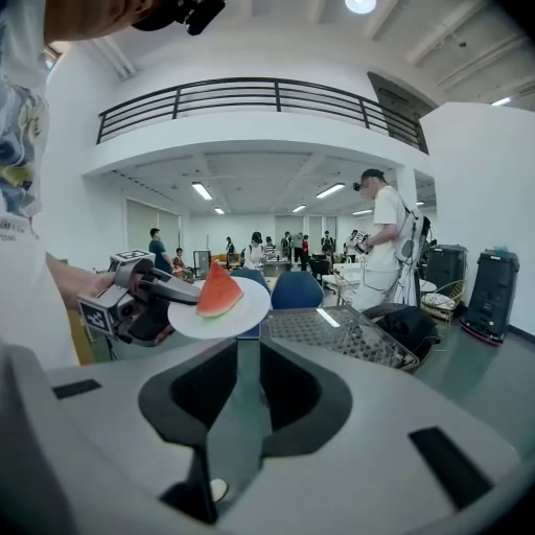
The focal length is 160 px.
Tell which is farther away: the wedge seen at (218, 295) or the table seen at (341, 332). the table
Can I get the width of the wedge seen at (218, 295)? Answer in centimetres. approximately 5.4 centimeters
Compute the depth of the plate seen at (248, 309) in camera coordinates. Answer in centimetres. approximately 22.0 centimeters
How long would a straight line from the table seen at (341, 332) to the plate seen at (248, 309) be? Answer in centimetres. approximately 75.2 centimeters
